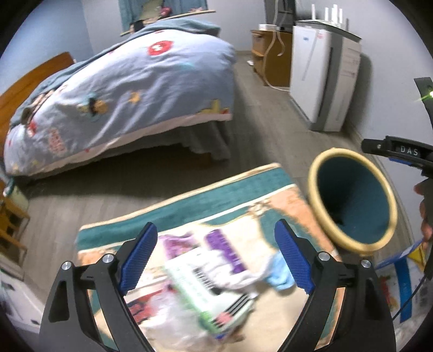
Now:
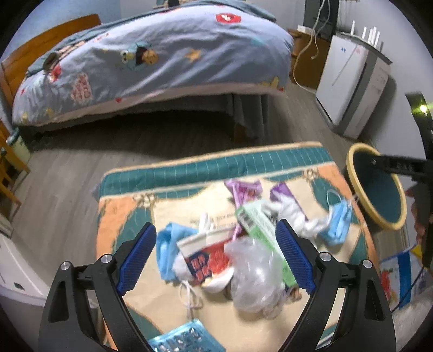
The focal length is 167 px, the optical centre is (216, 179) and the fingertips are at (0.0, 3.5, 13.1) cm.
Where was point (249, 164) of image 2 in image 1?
[188, 210]
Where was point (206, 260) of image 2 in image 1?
[143, 307]
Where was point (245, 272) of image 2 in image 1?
[162, 323]
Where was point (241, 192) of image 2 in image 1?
[175, 245]
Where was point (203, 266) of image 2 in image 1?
[140, 311]
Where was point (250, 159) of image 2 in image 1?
[190, 203]
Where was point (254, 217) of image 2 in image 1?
[175, 274]
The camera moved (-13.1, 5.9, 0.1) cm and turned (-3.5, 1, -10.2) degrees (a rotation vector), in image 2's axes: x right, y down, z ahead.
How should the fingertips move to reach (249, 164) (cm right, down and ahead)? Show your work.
Same point in image 1: (188, 210)
Lens distortion: small
With the camera's turn undone = (188, 210) rotated by (3.5, -1, 10.2) degrees = (181, 194)
Shift in x = 181 - 249 = -68 px
Pixels from centre = 181 - 216 = -35 px
Depth = (focal length * move right - pixels from centre * move ahead) / shift = (167 * (-13.1) - (-35) * 0.1) / (-68) = (-2187.7 - (-3.5)) / (-68) = -2184.2 / (-68) = 32.1 cm
Right of the camera = (x - centre x) * depth / focal length = (249 - 216) * 32.1 / 167 = 6.3 cm
Down from the camera = (y - centre y) * depth / focal length = (164 - 179) * 32.1 / 167 = -2.9 cm
From the fingertips = (right, down, depth) - fingertips = (6.3, -2.9, 32.1) - (0.0, 3.5, 13.1) = (6.3, -6.4, 19.0) cm
Between the fingers? no
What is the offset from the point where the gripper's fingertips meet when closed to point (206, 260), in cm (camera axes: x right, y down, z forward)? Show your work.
Same point in image 1: (143, 307)
Lens distortion: too large to triangulate
Depth by eye: about 18.2 cm
Right of the camera: about -1.2 cm
Down from the camera: about 9.7 cm
From the fingertips = (right, down, depth) - fingertips = (-1.2, 9.7, 18.2) - (0.0, 3.5, 13.1) = (-1.2, 6.2, 5.1) cm
Between the fingers? no
